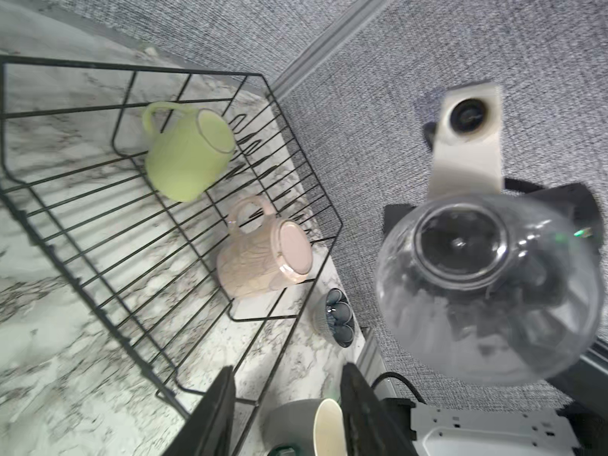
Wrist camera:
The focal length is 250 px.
Please work out how wide the light green mug is. I need it in metres. 0.103 meters.
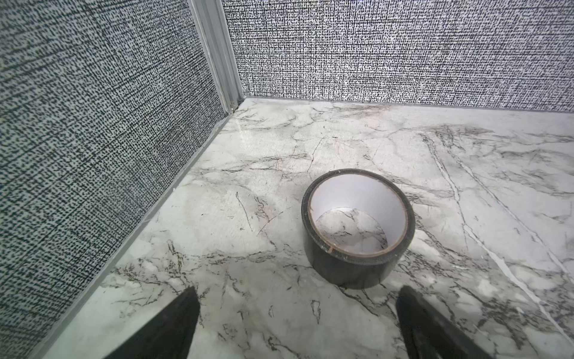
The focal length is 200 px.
Please work out how wide the black tape roll is. I need it in metres. 0.085 meters.
